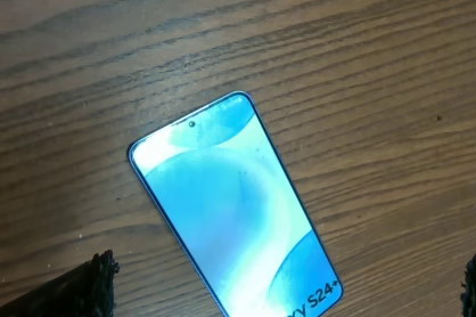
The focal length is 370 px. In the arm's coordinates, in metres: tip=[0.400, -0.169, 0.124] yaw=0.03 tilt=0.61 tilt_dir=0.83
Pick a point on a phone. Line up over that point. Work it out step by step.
Phone: pixel (206, 161)
Spot straight below the gripper: (191, 203)
Offset right in the image ≈ 0.009 m
Offset up in the image ≈ 0.023 m
Image right, in the arm's axes = (cos(yaw), sin(yaw)) = (cos(0.03), sin(0.03)) = (1.000, 0.030)
Image up, in the arm's axes = (-sin(yaw), cos(yaw)) = (-0.030, 1.000)
Move = offset right * image right + offset up * image up = 0.009 * (1.000, 0.030) + 0.023 * (-0.030, 1.000) = (0.008, 0.023) m
New position = tip + move = (0.400, -0.169) + (0.008, 0.023) = (0.408, -0.146) m
Distance to move = sqrt(0.008^2 + 0.023^2) = 0.024 m
Lined up before moving (within 0.02 m)? 0.024 >= 0.02, so no
